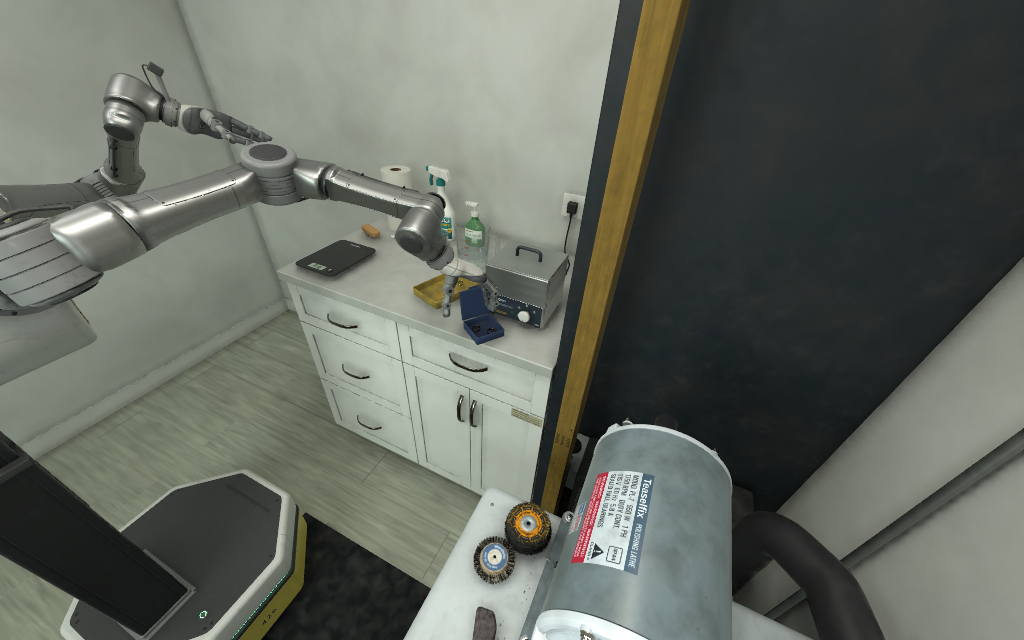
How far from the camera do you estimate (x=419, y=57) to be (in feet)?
4.300

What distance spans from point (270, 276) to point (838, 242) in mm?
2713

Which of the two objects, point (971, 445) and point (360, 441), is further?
point (360, 441)

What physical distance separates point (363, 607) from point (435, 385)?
2.607 feet

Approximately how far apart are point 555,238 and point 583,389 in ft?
2.803

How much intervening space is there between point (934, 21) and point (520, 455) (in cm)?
122.7

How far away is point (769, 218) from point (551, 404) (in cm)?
67.1

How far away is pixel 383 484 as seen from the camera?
5.352 feet

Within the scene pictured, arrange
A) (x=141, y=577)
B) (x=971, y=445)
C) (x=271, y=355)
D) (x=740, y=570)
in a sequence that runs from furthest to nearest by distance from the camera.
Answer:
(x=271, y=355), (x=141, y=577), (x=740, y=570), (x=971, y=445)

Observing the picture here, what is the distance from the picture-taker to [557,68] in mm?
1152

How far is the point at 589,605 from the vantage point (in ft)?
1.115

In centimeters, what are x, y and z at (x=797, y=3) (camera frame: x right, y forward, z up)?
(35.2, 46.9, 39.0)

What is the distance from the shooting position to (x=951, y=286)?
55.1 cm

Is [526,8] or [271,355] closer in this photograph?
[526,8]

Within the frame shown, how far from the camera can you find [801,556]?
549mm

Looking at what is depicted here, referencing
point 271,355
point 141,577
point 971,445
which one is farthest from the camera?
point 271,355

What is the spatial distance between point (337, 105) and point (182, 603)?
1748mm

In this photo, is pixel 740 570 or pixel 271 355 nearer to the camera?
pixel 740 570

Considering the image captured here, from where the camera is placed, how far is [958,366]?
549 mm

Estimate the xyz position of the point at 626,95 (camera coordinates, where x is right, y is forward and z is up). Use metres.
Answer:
(0.135, 0.447, 0.264)

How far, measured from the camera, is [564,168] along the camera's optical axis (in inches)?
51.28

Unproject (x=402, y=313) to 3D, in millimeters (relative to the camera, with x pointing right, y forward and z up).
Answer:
(-319, 1109, 19)

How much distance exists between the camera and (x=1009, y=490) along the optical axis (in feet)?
1.414
